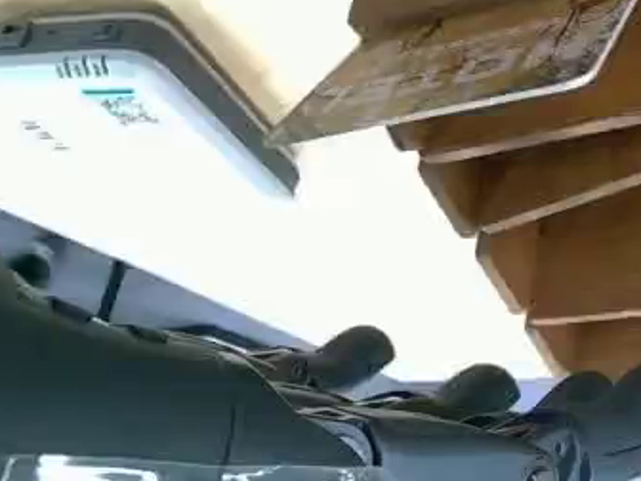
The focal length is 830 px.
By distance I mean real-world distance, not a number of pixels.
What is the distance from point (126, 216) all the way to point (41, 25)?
0.190 meters

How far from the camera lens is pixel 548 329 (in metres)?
0.190

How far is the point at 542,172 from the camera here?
161mm

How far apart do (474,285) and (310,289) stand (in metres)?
0.115

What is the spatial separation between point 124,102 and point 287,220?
16.2cm

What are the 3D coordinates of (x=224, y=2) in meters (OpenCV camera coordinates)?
(-0.031, -0.079, 0.282)

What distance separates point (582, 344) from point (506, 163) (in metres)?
0.057

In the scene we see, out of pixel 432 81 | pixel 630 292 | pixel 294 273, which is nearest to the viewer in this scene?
pixel 432 81

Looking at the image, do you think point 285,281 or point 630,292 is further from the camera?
point 285,281

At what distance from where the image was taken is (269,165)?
347mm

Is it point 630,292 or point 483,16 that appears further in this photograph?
point 630,292

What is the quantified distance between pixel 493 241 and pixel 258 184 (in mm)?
181

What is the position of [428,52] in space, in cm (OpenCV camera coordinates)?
(1.6, -2.9, 12.4)

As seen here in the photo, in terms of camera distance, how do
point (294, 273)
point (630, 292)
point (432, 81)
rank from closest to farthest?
point (432, 81)
point (630, 292)
point (294, 273)

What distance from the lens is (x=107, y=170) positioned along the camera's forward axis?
14.14 inches

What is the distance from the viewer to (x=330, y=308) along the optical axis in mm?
597

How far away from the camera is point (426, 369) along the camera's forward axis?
0.738 metres

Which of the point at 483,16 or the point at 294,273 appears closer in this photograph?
the point at 483,16

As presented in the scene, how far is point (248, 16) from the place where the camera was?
28.5cm

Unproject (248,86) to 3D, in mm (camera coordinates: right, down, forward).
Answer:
(-26, -60, 328)

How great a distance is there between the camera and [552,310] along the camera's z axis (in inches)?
7.17

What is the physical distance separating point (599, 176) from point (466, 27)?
0.043 m

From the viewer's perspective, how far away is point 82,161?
352 millimetres
